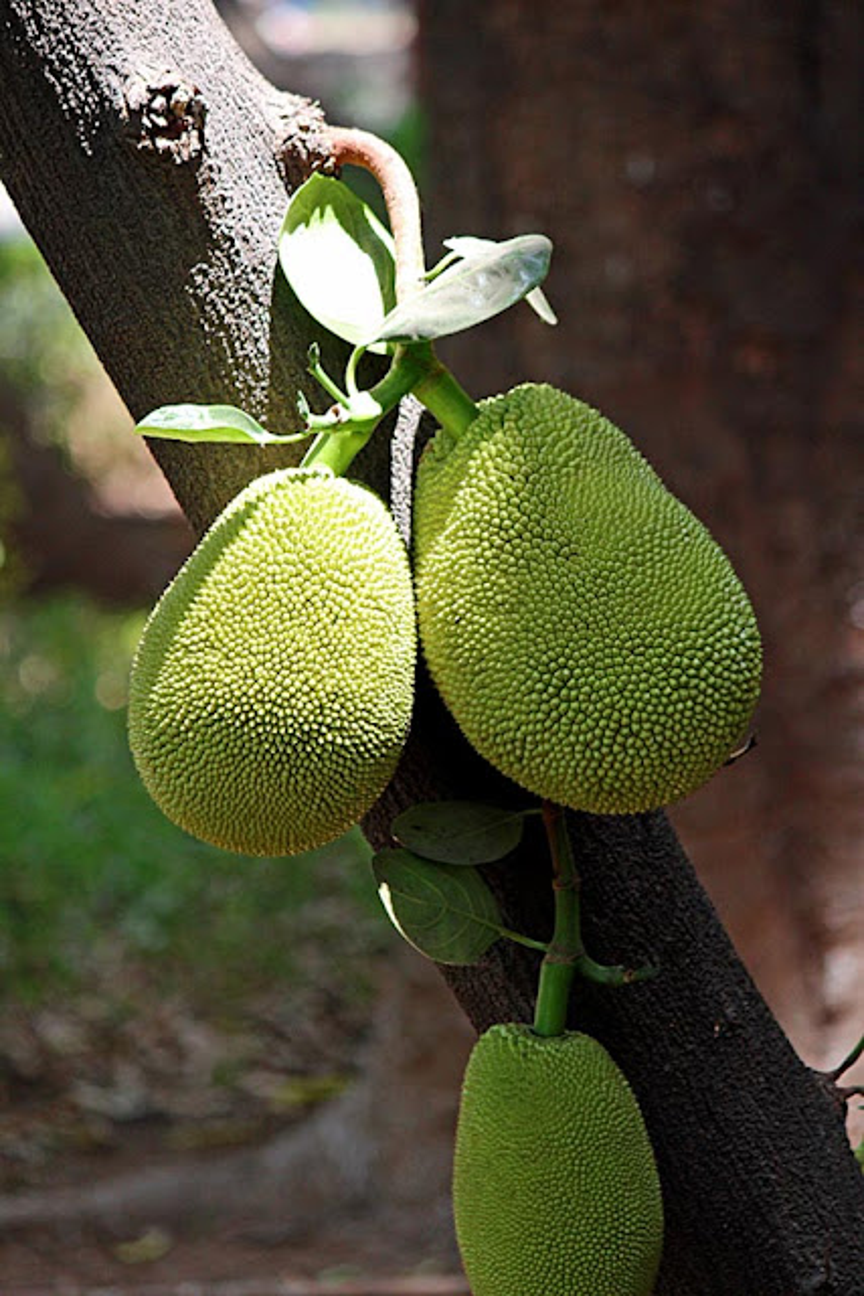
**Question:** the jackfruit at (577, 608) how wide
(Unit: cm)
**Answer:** Just about 17.9 centimetres.

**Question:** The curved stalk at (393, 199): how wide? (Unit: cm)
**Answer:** Approximately 2.1 centimetres.

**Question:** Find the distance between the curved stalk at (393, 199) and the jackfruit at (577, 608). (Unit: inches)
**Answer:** Best guess: 12.2 inches.

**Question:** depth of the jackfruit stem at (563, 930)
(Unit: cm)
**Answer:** 148.7 centimetres or so.

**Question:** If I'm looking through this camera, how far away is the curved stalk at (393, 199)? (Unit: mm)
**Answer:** Looks like 1482 millimetres.

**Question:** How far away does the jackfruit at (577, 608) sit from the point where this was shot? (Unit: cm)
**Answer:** Around 135.0 centimetres.

